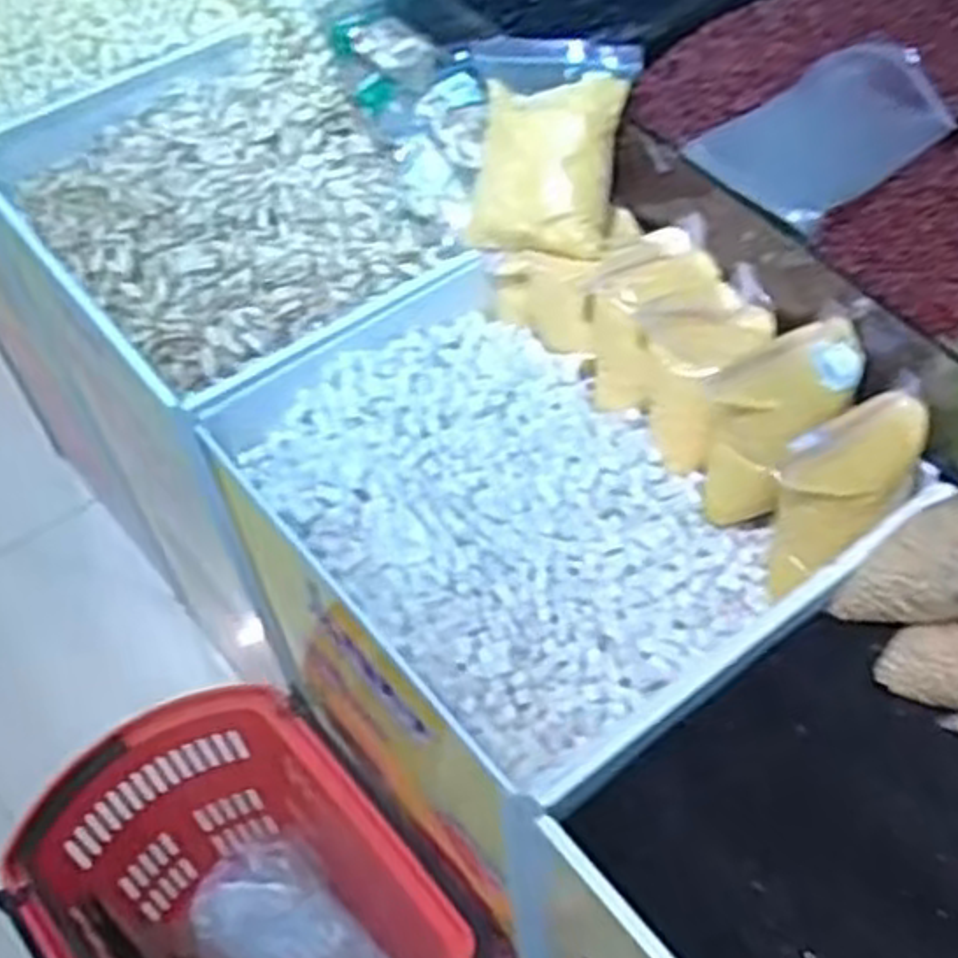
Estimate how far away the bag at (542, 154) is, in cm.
97.4
